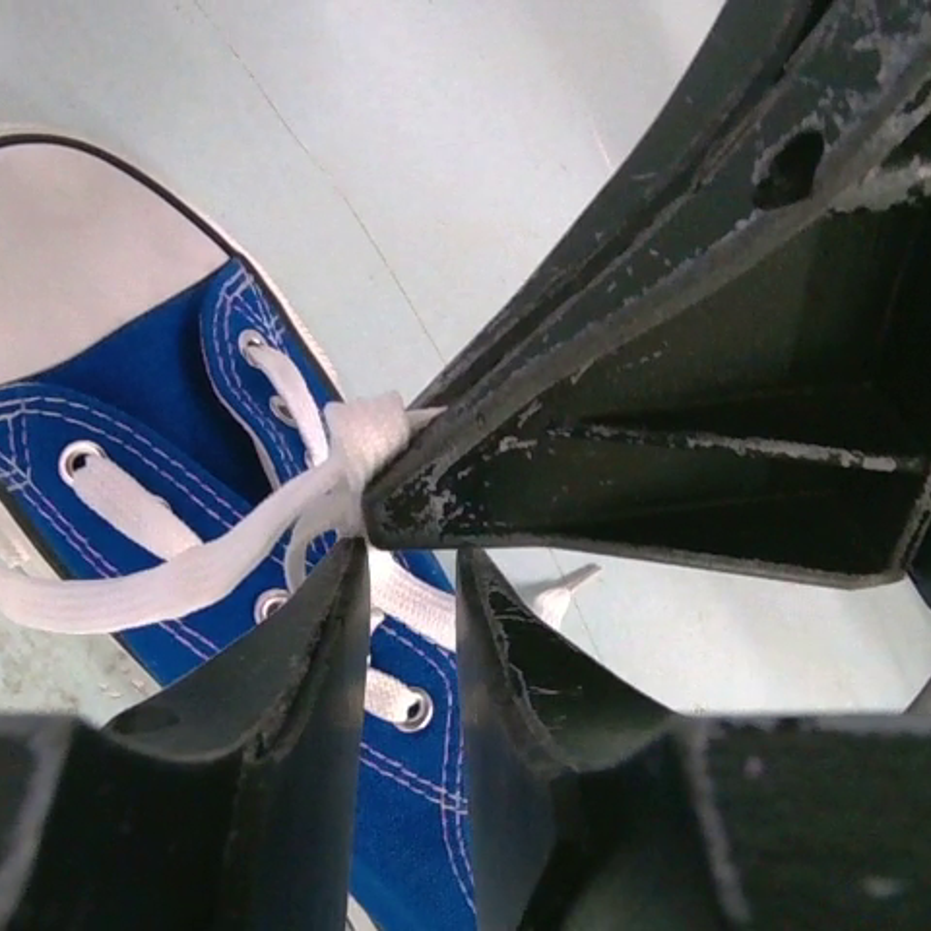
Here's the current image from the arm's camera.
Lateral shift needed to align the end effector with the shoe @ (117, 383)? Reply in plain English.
I'd say 60 millimetres to the left.
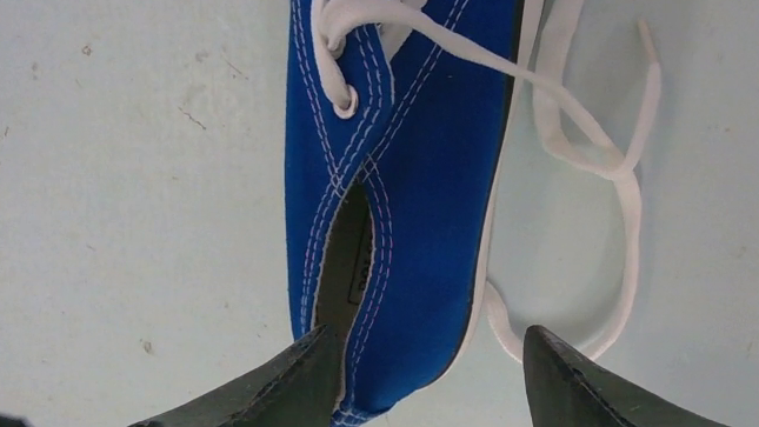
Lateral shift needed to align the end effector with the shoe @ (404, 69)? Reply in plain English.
I'd say 7 millimetres to the left.
